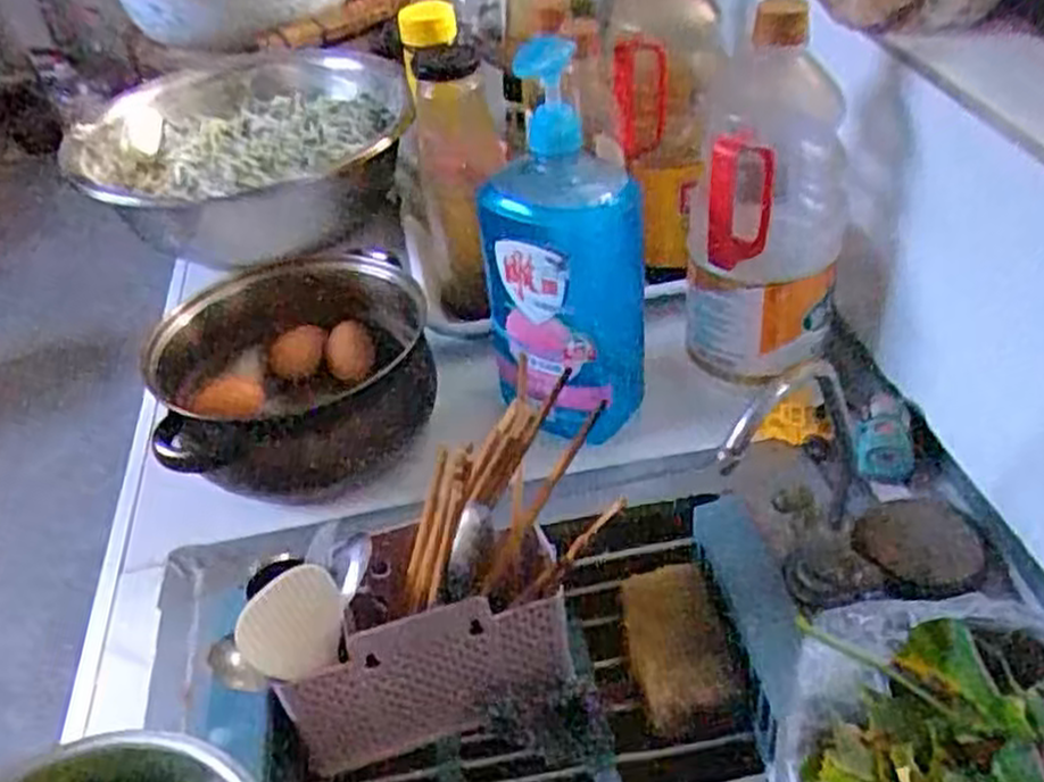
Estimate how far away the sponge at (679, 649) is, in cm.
62.4
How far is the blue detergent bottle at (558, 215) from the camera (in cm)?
64.4
